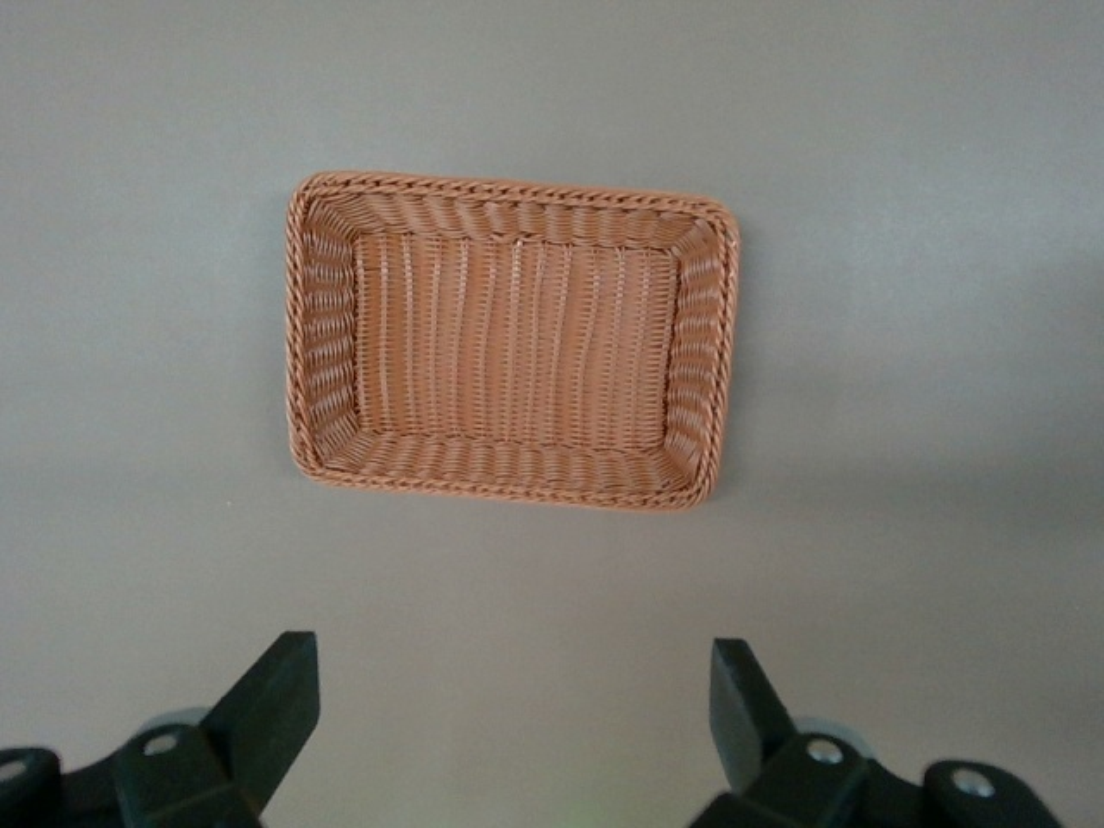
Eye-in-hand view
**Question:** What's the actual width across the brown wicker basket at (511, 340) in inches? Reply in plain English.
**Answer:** The real-world width of the brown wicker basket at (511, 340) is close to 9.6 in.

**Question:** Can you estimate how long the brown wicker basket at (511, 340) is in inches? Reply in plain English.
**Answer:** Along its longest axis, the brown wicker basket at (511, 340) measures 13.6 in.

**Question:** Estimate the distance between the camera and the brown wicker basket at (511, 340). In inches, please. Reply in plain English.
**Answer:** The z-distance from the camera to the brown wicker basket at (511, 340) is 22.7 in.

